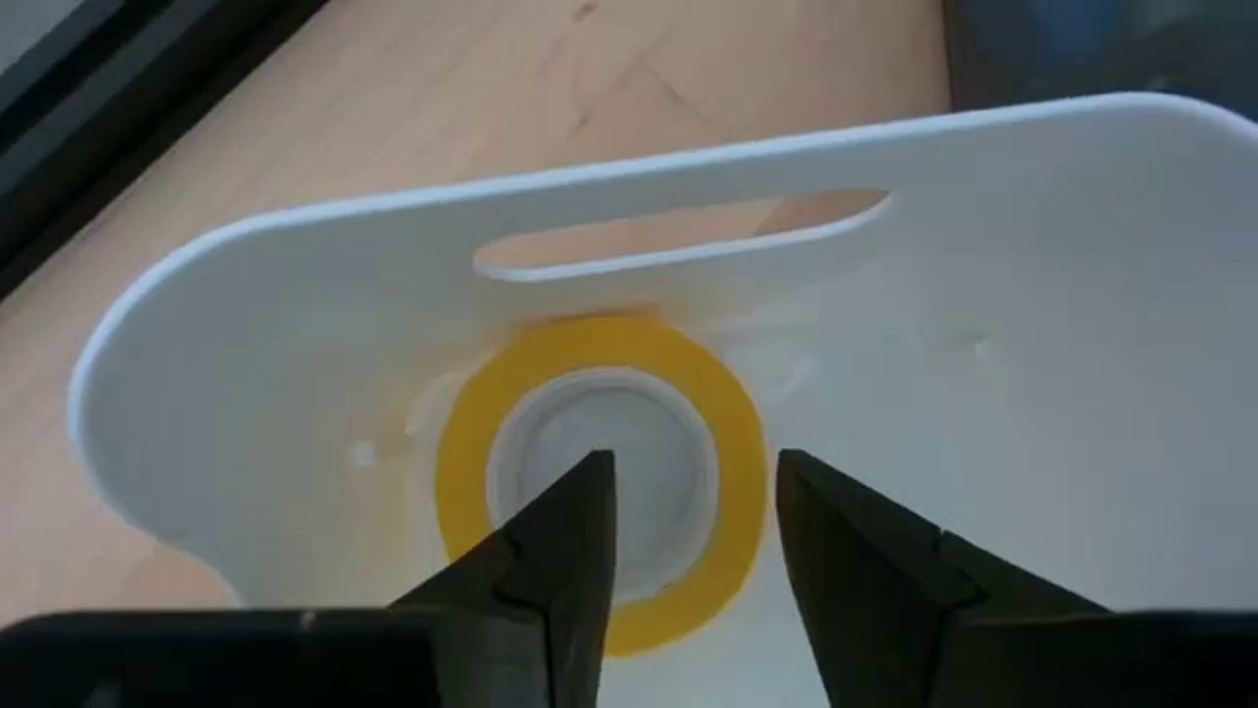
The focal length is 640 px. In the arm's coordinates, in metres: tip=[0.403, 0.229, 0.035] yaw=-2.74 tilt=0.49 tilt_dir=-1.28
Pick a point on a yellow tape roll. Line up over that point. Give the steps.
Yellow tape roll: pixel (598, 349)
Spot straight below the gripper: (682, 469)
Gap right in the image ~ -0.016 m
Gap up in the image ~ 0.022 m
Image right, in the arm's axes = (cos(yaw), sin(yaw)) = (cos(-2.74), sin(-2.74)) = (-0.920, -0.391)
Image up, in the arm's axes = (-sin(yaw), cos(yaw)) = (0.391, -0.920)
Move = gap right * image right + gap up * image up = -0.016 * (-0.920, -0.391) + 0.022 * (0.391, -0.920) = (0.023, -0.014) m
Target = tip + move = (0.403, 0.229) + (0.023, -0.014) = (0.426, 0.215) m
Length of the move = sqrt(0.023**2 + (-0.014)**2) = 0.027 m
Lined up before the move (within 0.02 m)? 0.027 >= 0.02, so no
